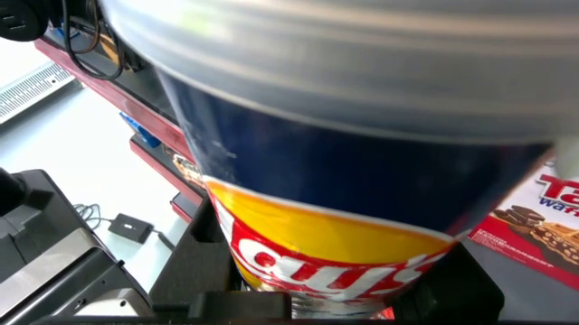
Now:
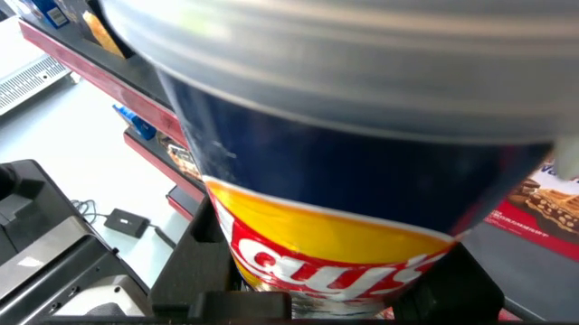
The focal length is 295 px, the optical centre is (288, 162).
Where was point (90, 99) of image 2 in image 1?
[96, 106]
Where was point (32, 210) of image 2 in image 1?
[40, 221]
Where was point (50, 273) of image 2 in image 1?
[58, 284]
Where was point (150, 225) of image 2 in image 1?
[154, 230]
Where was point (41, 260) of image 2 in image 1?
[49, 271]
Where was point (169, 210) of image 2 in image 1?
[173, 216]
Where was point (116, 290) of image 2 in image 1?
[121, 304]
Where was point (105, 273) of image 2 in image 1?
[111, 286]
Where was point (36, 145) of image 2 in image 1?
[41, 151]
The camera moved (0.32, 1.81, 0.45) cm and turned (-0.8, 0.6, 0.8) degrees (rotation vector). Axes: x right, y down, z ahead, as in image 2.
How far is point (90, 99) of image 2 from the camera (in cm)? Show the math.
Same point in image 1: (96, 106)
Lens distortion: small
With the camera's turn undone = (96, 106) rotated by (0.8, -0.6, -0.8) degrees = (90, 104)
Parallax in y = 104 − 99 = 5 px, too small to triangulate
Depth by eye ≈ 208.2 cm
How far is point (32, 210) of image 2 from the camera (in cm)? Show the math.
Same point in image 1: (40, 221)
Lens distortion: small
With the camera's turn undone = (40, 221) rotated by (0.8, -0.6, -0.8) degrees = (36, 221)
Parallax in y = 221 − 210 = 11 px
Pixels from centre = 221 − 162 = 59 px
Depth = (focal length × move down − pixels from centre × move ahead) ÷ parallax = (295 × 1.81 − 59 × 0.45) ÷ 11 = (533.95 − 26.55) ÷ 11 = 507.4 ÷ 11 = 46.1 cm
